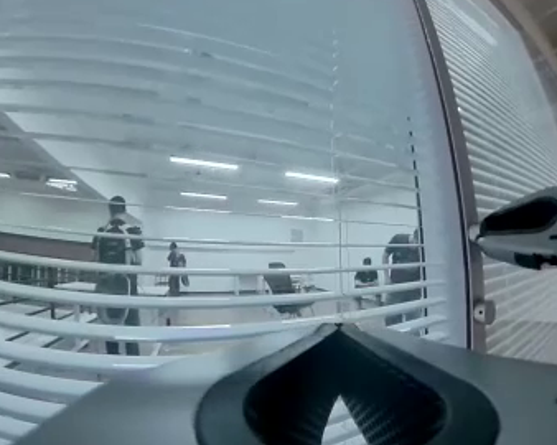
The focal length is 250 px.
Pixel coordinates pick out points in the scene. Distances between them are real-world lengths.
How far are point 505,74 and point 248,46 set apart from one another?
69.2 cm

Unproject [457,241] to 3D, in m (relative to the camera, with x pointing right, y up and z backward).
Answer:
(0.214, -0.026, -0.251)

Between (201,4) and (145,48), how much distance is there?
76mm

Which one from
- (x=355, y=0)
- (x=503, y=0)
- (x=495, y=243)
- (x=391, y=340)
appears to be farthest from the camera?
(x=503, y=0)

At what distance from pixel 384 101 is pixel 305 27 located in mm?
124

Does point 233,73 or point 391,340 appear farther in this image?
point 233,73

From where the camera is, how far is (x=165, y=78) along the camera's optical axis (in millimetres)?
184

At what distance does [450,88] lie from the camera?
285 mm

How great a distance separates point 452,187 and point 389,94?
0.142 meters

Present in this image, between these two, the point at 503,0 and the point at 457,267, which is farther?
the point at 503,0

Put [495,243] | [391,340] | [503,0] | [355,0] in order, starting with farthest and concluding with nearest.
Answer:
[503,0] → [355,0] → [495,243] → [391,340]

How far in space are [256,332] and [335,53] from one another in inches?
11.29

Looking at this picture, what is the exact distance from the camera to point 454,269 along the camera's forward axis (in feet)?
0.808

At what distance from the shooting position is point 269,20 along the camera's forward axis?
8.52 inches

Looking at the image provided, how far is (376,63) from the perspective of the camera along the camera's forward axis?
0.841 ft

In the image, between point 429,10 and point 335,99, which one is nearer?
point 335,99

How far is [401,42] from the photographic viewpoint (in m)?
0.276

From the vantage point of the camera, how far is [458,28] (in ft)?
1.182

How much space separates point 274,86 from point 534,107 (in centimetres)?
87.4

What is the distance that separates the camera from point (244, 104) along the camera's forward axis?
201 millimetres

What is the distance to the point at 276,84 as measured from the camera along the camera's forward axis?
21.1 cm

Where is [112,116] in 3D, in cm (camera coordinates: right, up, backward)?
(-12.8, 7.7, -17.0)

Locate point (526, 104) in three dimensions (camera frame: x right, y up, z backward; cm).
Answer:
(69.7, 34.5, -44.7)
